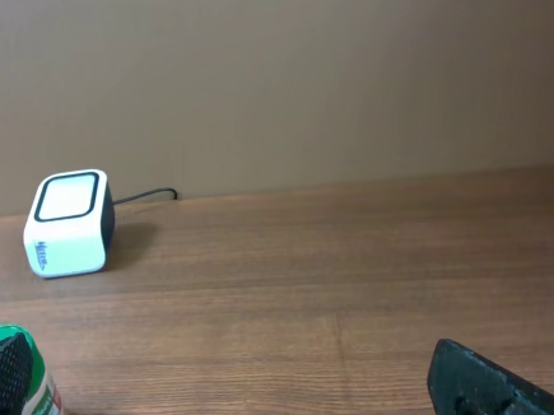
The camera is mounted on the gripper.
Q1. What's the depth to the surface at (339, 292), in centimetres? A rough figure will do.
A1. 42

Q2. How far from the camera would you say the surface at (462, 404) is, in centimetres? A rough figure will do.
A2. 9

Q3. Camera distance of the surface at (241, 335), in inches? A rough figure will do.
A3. 14

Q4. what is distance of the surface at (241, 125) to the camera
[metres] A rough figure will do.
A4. 0.60

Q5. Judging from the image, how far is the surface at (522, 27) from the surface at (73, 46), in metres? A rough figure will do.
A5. 0.59

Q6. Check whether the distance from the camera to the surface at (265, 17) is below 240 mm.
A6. no

